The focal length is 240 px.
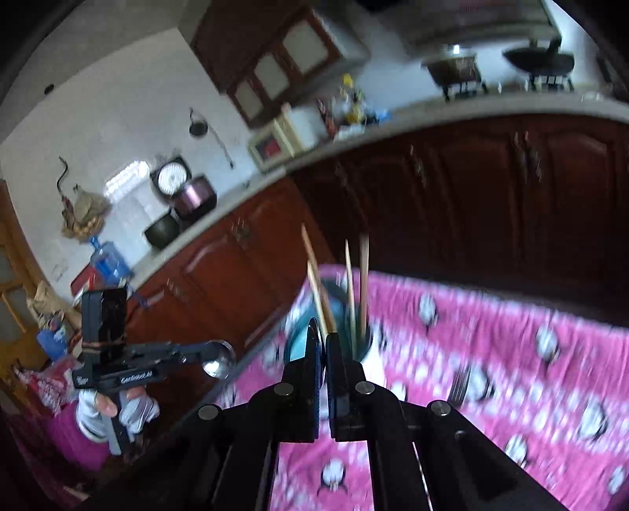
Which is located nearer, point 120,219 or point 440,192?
point 440,192

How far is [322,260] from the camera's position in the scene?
5.136 ft

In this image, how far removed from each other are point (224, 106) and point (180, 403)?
82.86 inches

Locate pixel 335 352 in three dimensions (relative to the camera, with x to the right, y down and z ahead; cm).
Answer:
(0.8, 3.2, 10.1)

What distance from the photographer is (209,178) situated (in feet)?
4.997

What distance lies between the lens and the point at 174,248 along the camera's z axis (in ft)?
3.277

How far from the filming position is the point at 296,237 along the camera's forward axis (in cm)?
141.1

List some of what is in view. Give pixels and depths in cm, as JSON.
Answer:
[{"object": "metal spoon", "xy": [218, 360], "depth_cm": 24.0}]

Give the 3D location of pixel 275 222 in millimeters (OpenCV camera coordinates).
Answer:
(-229, -315, 1314)

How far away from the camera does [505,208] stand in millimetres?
628

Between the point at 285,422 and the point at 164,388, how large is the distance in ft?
4.520

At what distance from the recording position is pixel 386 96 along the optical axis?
1080 mm

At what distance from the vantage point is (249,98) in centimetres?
136.9

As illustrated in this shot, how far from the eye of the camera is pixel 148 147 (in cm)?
119.0

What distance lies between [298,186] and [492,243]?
106.3cm

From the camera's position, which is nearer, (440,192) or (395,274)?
(440,192)

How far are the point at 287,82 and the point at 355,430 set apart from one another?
1629 millimetres
